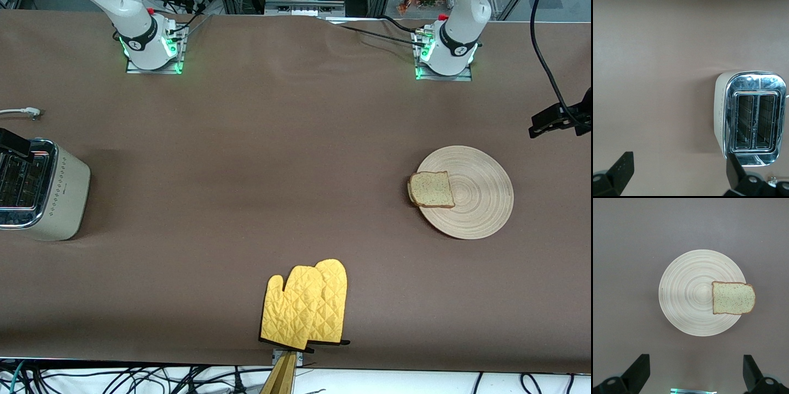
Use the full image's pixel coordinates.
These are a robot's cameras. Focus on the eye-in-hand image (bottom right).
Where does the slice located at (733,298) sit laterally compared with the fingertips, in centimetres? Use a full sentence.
Measured sideways from the fingers, the position of the slice located at (733,298) is 9.7 centimetres right.
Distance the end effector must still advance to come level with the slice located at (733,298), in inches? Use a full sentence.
Along where the gripper points, the separation between its tips and the slice located at (733,298) is 14.4 inches.
